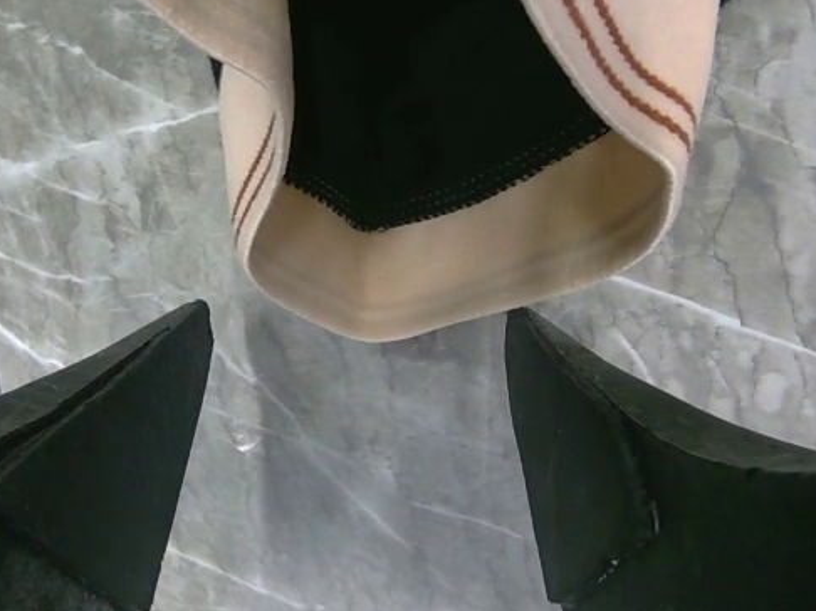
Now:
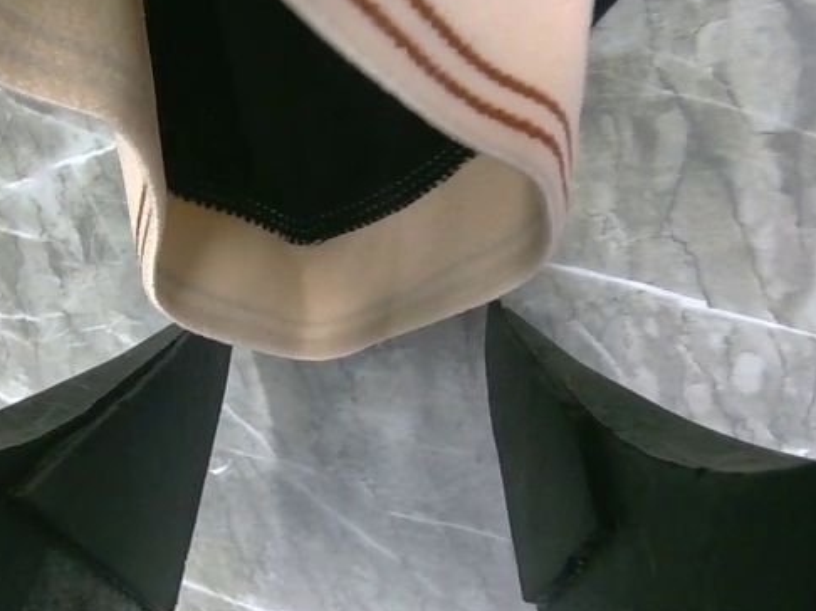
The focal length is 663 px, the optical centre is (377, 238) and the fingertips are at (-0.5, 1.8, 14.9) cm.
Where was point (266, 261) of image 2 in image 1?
[332, 242]
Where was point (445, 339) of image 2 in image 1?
[490, 335]
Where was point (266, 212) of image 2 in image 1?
[335, 196]
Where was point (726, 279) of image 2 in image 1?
[760, 300]
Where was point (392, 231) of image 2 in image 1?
[461, 225]
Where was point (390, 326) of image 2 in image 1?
[450, 314]
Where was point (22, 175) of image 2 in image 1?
[91, 137]
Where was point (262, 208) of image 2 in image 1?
[333, 192]
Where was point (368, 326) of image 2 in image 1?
[427, 313]
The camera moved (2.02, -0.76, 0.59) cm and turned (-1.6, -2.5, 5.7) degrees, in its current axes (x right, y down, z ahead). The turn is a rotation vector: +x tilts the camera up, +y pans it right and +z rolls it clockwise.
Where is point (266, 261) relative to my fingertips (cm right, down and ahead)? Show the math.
In image 1: (332, 242)
Lens distortion: small
With the camera's turn undone = (332, 242) rotated by (1.6, 2.5, -5.7) degrees = (361, 227)
Shift in x = 361 − 266 = 95 px
Pixels from centre = 361 − 377 = -16 px
Depth = (focal length × move right − pixels from centre × move ahead) ÷ shift = (663 × 2.02 − (-16) × 0.59) ÷ 95 = (1339.26 − (-9.44)) ÷ 95 = 1348.7 ÷ 95 = 14.2 cm
Right of the camera = (x − centre x) × depth ÷ focal length = (266 − 377) × 14.2 ÷ 663 = -2.4 cm
Down from the camera = (y − centre y) × depth ÷ focal length = (261 − 238) × 14.2 ÷ 663 = 0.5 cm
From the fingertips = (right, down, depth) − fingertips = (-2.4, 0.5, 14.2) − (-0.5, 1.8, 14.9) = (-1.9, -1.3, -0.7) cm
Between the fingers? maybe
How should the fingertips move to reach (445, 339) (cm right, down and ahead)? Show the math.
In image 1: (490, 335)
Lens distortion: small
With the camera's turn undone = (490, 335) rotated by (1.6, 2.5, -5.7) degrees = (528, 304)
Shift in x = 528 − 445 = 83 px
Pixels from centre = 528 − 377 = 151 px
Depth = (focal length × move right − pixels from centre × move ahead) ÷ shift = (663 × 2.02 − 151 × 0.59) ÷ 83 = (1339.26 − 89.09) ÷ 83 = 1250.17 ÷ 83 = 15.1 cm
Right of the camera = (x − centre x) × depth ÷ focal length = (445 − 377) × 15.1 ÷ 663 = 1.5 cm
Down from the camera = (y − centre y) × depth ÷ focal length = (339 − 238) × 15.1 ÷ 663 = 2.3 cm
From the fingertips = (right, down, depth) − fingertips = (1.5, 2.3, 15.1) − (-0.5, 1.8, 14.9) = (2.0, 0.5, 0.2) cm
Between the fingers? maybe
